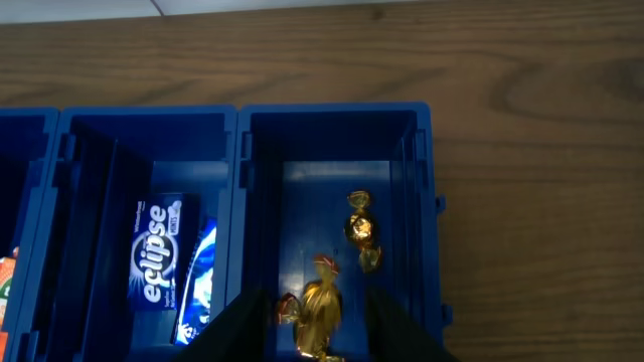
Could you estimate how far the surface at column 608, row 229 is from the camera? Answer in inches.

~9.1 in

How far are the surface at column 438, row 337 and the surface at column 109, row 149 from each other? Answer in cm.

~21.3 cm

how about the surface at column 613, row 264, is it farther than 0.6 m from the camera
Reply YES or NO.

NO

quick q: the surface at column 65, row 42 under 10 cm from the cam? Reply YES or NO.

NO

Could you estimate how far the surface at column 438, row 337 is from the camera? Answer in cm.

~14.3 cm

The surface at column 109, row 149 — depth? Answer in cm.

~20.4 cm

